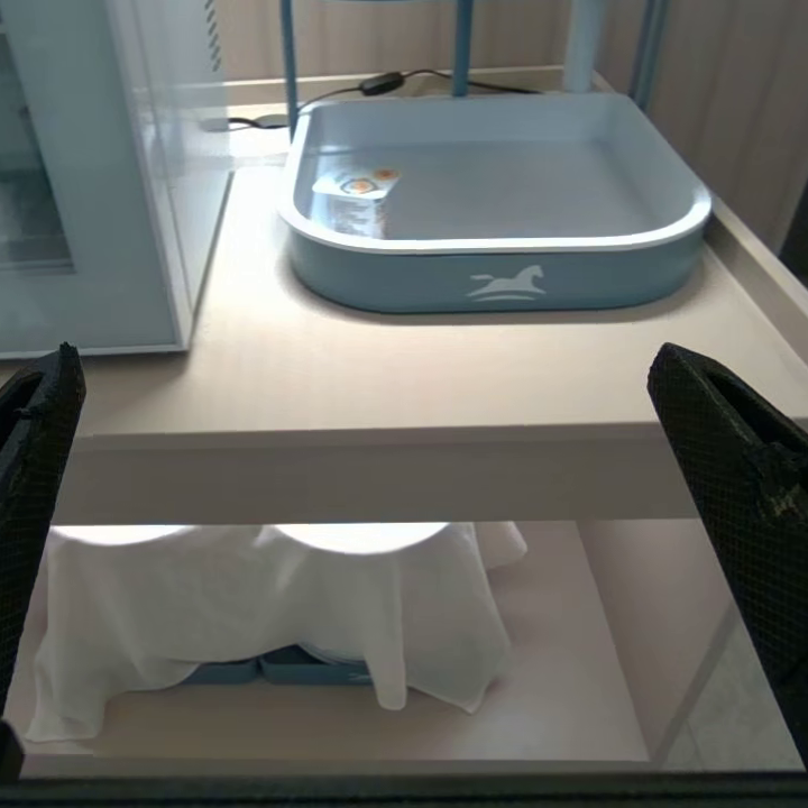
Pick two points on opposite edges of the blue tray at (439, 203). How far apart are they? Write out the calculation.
Actual size ~ 33.5 cm
Edge pixels: (279, 210), (708, 193)
Size in pixels = sqrt((708 - 279)**2 + (210 - 193)**2) = 429 px
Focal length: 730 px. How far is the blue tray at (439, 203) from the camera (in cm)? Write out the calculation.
Depth = focal length * actual size / size in pixels = 730 * 33.5 / 429 = 57.0 cm
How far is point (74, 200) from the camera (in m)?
0.452
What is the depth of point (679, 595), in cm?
68.9
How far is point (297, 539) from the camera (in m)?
0.708
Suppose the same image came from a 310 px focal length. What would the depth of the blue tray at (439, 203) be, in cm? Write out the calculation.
Depth = focal length * actual size / size in pixels = 310 * 33.5 / 429 = 24.2 cm
